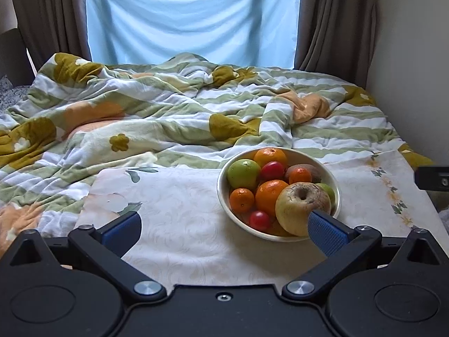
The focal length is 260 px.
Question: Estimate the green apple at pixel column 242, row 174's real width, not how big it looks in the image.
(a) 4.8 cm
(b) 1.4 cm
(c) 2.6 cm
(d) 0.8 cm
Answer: a

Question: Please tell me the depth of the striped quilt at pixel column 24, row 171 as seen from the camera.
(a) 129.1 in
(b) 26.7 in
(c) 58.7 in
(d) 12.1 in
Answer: b

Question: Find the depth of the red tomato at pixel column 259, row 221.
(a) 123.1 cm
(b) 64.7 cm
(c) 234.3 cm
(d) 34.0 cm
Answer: d

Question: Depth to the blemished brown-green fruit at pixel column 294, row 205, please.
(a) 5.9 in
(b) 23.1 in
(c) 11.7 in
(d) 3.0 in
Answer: c

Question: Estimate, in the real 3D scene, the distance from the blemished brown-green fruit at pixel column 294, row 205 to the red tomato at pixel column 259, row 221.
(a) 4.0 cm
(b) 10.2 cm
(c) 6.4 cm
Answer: c

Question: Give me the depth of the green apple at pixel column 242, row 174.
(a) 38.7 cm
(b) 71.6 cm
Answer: a

